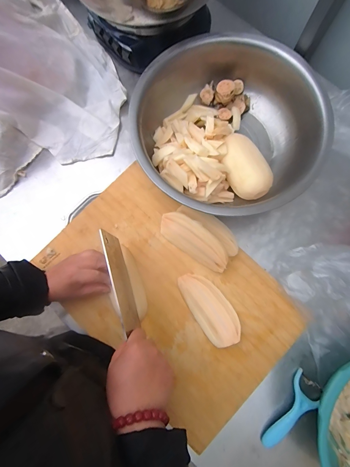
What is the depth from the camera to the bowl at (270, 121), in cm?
50.6
